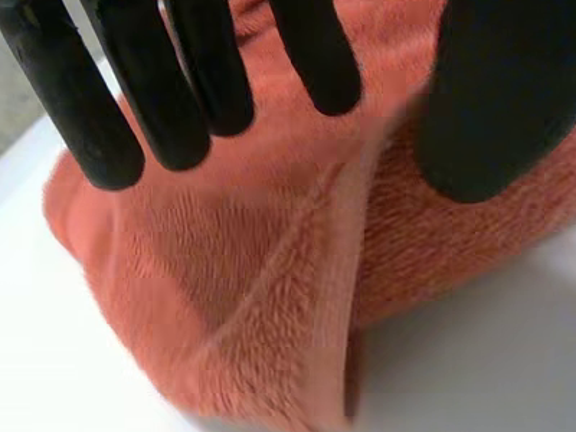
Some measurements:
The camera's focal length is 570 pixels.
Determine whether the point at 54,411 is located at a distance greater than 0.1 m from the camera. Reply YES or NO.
YES

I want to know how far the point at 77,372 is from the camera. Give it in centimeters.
Around 28.0 cm.

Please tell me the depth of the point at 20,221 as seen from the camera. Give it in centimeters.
It's roughly 43.2 cm from the lens.

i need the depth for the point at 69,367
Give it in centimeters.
About 28.5 cm from the camera.

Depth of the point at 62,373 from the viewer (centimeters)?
It's about 28.6 cm away.

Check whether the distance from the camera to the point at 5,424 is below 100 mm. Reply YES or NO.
NO

